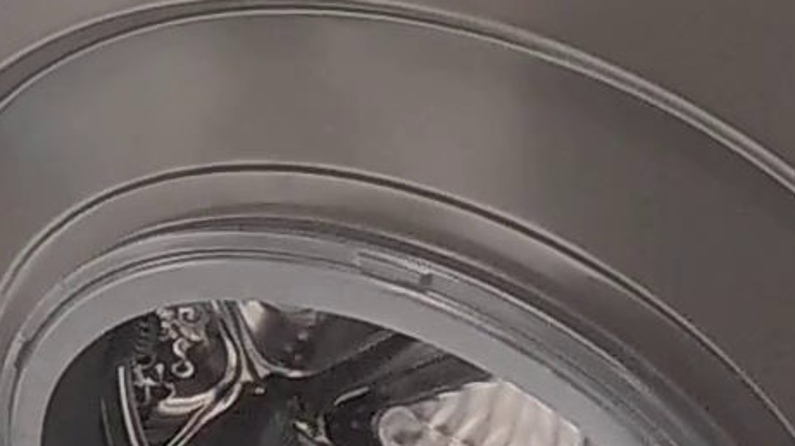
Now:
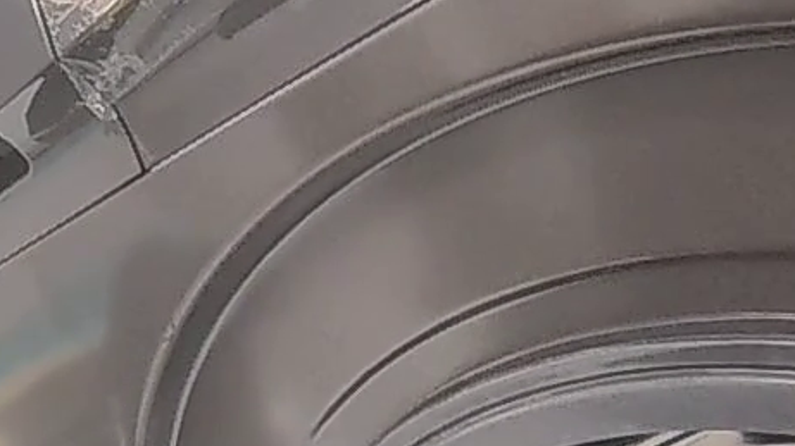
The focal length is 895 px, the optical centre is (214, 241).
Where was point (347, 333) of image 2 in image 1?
[7, 220]
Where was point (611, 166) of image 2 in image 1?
[155, 98]
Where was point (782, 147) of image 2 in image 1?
[262, 89]
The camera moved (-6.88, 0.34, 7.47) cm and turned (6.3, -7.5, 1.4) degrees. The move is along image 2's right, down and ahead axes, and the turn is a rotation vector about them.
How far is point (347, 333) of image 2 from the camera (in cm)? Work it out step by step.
In image 1: (7, 220)
Lens distortion: small
Corrected for the turn = (7, 220) rotated by (-6.3, 7.5, -1.4) degrees = (128, 322)
Disparity in x = 128 - 347 = -219 px
Pixels from centre = 128 - 214 = -86 px
Depth = (focal length * move right - pixels from centre * move ahead) / disparity = (895 * (-6.88) - (-86) * 7.47) / (-219) = (-6157.6 - (-642.42)) / (-219) = -5515.18 / (-219) = 25.2 cm
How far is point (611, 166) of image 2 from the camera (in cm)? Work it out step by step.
In image 1: (155, 98)
Lens distortion: too large to triangulate
Depth by eye ~ 18.2 cm
